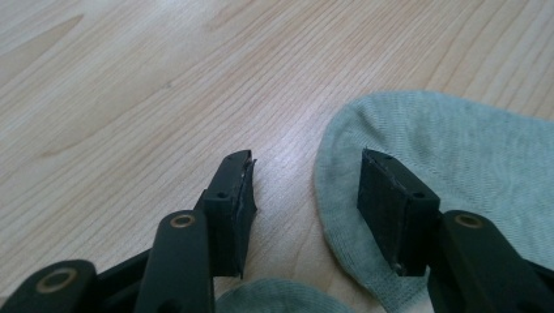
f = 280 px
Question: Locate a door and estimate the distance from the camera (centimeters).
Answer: I can't spot any door.

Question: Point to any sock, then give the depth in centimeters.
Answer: (450, 171), 9.9 cm

